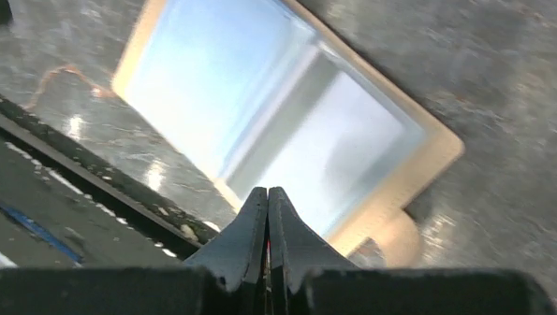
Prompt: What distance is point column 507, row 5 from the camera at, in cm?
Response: 14.3 centimeters

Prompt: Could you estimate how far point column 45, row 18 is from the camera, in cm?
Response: 24.6 centimeters

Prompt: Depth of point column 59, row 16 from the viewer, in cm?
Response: 24.0 centimeters

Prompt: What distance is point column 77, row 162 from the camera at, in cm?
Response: 28.1 centimeters

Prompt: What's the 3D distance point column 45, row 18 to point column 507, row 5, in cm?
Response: 25.1 centimeters

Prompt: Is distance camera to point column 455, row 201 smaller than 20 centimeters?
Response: yes

